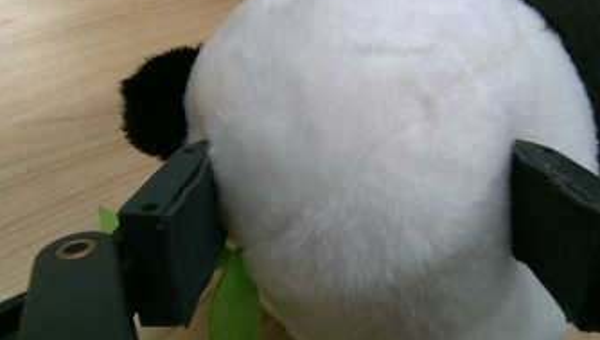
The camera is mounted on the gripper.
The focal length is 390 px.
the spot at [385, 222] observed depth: 82 millimetres
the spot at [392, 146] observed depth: 86 millimetres
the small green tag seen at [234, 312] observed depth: 96 millimetres
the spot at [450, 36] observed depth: 94 millimetres
